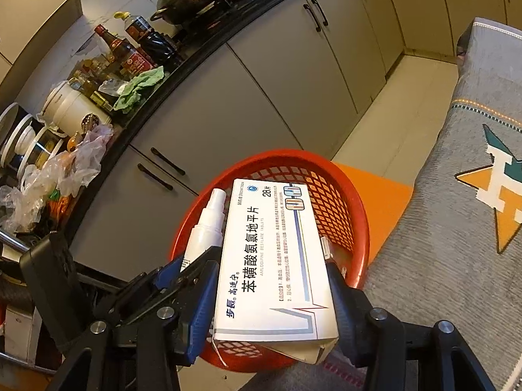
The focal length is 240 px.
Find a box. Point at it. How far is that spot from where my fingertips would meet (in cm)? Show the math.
Where the fingertips would meet: at (271, 270), depth ≈ 12.9 cm
Box: at (274, 296), depth ≈ 9.7 cm
Forward = object depth - fingertip depth = 9.7 - 12.9 = -3.2 cm
Right of the fingertips ≈ 0.1 cm
Down from the fingertips ≈ 0.3 cm
Distance = √(forward² + right² + down²) = √((-3.2)² + 0.1² + 0.3²) = 3.2 cm
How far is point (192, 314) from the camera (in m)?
0.075
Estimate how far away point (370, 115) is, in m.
1.124
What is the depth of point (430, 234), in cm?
13.0
